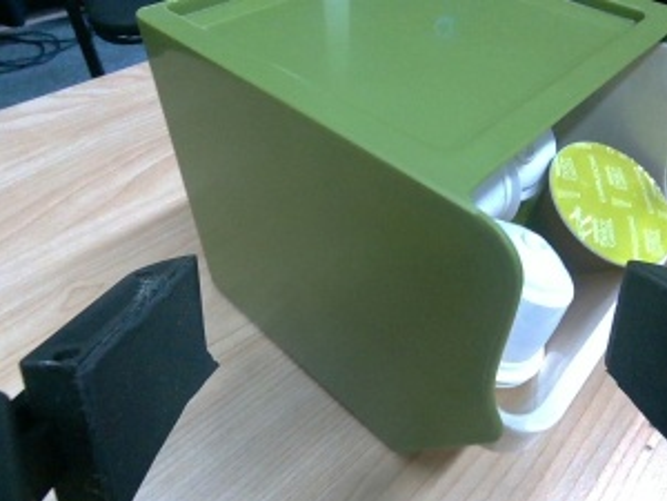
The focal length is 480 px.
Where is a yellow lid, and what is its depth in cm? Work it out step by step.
Position in the image: (612, 205)
Edges: (559, 152), (664, 258)
Span in pixels = √((664 − 559)² + (258 − 152)²) = 149 px
Actual span ≈ 5.4 cm
Distance = focal length × actual span / span in pixels = 480 × 5.4 / 149 = 17.4 cm
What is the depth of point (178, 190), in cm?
28.4
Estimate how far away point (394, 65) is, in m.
0.14
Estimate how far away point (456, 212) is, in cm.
9.5
